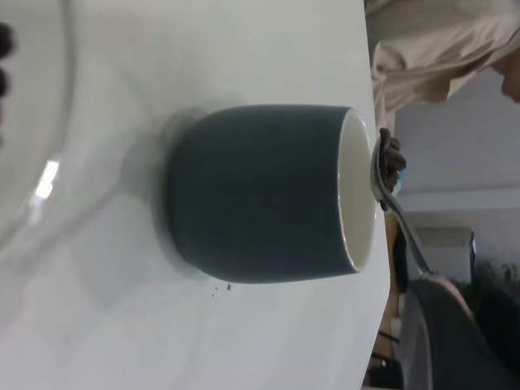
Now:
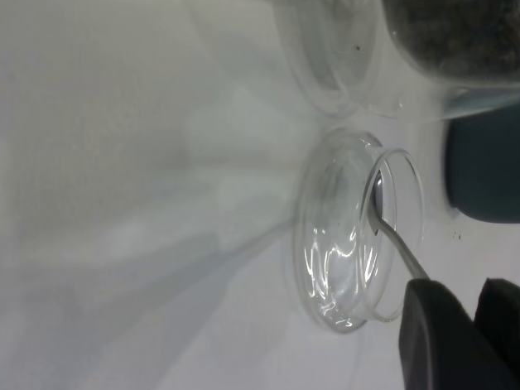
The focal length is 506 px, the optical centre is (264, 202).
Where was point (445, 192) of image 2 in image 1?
[177, 246]
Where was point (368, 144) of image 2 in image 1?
out of view
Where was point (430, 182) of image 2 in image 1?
[130, 252]
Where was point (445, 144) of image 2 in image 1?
[160, 183]
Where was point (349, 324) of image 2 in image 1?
out of view
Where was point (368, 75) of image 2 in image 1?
out of view
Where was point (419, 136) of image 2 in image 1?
[74, 201]
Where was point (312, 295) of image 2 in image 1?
out of view
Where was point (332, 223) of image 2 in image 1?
out of view
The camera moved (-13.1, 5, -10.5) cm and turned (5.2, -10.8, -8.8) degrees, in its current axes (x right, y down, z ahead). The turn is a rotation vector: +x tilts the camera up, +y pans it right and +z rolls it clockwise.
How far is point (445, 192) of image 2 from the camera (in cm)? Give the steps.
Match in image 1: (177, 246)
Lens distortion: small
With the camera's turn undone = (177, 246) rotated by (-5.2, 10.8, 8.8) degrees = (263, 285)
Parallax in x = 263 - 445 = -182 px
Pixels from centre = 263 - 264 = -1 px
Depth = (focal length * move right - pixels from centre * move ahead) / parallax = (506 * (-13.1) - (-1) * (-10.5)) / (-182) = (-6628.6 - 10.5) / (-182) = -6639.1 / (-182) = 36.5 cm
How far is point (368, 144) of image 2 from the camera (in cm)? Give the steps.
Match in image 1: out of view, so can't triangulate
Depth ~ 24.9 cm
